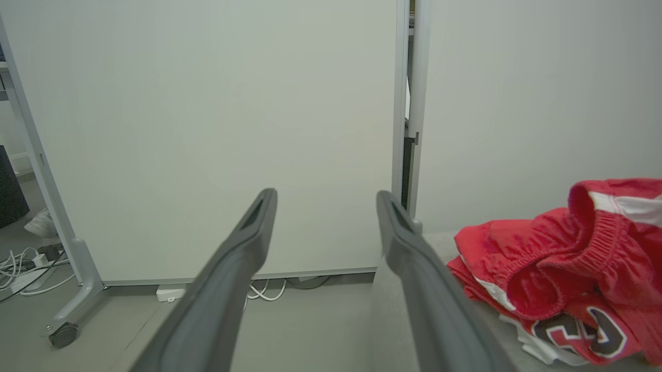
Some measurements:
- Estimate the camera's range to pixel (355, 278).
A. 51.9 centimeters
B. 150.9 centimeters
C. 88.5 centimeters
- C
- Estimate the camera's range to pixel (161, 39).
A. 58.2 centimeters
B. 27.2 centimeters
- A
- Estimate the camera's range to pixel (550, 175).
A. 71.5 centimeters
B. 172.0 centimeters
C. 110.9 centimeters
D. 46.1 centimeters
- A
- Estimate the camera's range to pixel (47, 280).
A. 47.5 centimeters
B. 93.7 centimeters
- B
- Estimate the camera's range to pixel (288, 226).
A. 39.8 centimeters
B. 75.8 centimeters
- B
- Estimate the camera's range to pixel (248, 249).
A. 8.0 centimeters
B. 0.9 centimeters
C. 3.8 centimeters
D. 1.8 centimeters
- A
